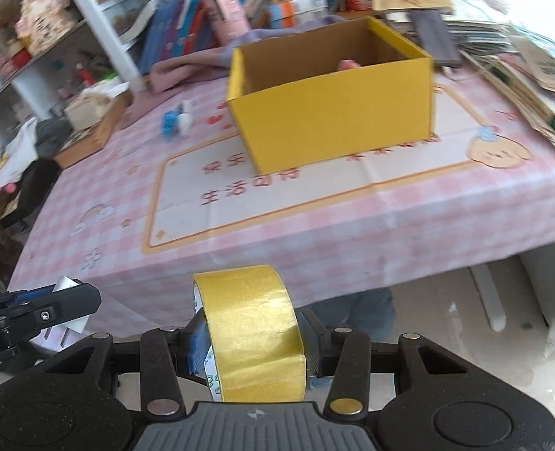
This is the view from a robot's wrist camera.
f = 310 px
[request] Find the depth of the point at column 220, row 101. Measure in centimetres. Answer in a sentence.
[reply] In camera coordinates, the point at column 220, row 101 has a depth of 60.2 centimetres.
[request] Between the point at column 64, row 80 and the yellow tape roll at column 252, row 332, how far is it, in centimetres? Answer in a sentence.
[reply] Taking depth into account, the yellow tape roll at column 252, row 332 and the point at column 64, row 80 are 130.3 centimetres apart.
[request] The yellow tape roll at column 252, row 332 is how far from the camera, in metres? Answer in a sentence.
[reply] The yellow tape roll at column 252, row 332 lies at roughly 0.114 metres from the camera.
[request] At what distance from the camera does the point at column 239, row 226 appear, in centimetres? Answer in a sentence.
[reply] Measured from the camera, the point at column 239, row 226 is 36.8 centimetres away.
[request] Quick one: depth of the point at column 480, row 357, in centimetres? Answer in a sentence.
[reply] The point at column 480, row 357 lies at roughly 80.0 centimetres from the camera.
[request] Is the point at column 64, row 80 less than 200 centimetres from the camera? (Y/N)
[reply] Y.
